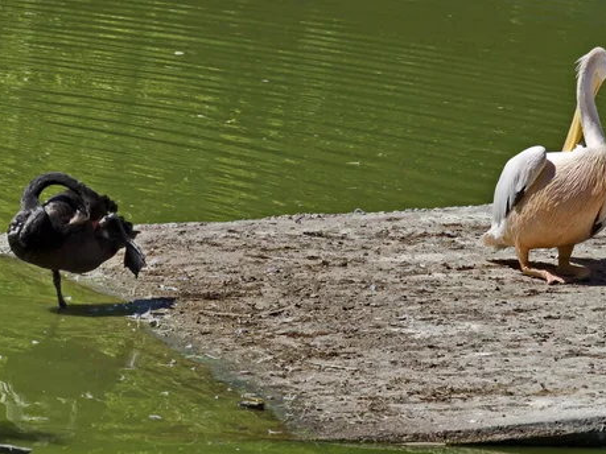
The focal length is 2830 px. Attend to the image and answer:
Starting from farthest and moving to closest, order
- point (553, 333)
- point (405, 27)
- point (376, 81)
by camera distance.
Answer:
1. point (405, 27)
2. point (376, 81)
3. point (553, 333)

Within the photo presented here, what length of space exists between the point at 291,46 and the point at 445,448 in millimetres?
24627

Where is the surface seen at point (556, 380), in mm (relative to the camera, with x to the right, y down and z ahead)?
(1432, 869, 15955)

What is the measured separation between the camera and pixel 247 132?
30205 millimetres

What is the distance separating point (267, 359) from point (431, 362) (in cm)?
100

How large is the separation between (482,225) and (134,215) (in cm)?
323

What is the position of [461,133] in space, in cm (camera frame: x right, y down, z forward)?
(176, -104, 3147)

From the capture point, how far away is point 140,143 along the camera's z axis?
29.0m

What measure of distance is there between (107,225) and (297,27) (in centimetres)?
2307

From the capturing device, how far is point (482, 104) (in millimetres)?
34297

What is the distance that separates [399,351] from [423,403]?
1.55 metres

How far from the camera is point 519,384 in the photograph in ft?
52.2

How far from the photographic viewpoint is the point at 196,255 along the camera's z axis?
69.4 ft

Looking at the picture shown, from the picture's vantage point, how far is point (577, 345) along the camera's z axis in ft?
56.0

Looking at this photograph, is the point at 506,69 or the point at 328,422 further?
the point at 506,69

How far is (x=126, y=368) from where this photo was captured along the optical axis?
667 inches

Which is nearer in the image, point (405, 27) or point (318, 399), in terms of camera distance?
point (318, 399)

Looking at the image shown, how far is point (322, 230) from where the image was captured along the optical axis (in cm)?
2270

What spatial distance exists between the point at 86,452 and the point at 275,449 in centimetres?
98

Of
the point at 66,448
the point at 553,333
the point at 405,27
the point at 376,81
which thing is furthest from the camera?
the point at 405,27

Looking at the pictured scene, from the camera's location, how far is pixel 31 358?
17.2 meters

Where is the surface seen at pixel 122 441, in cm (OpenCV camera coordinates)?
(-94, 112, 1477)
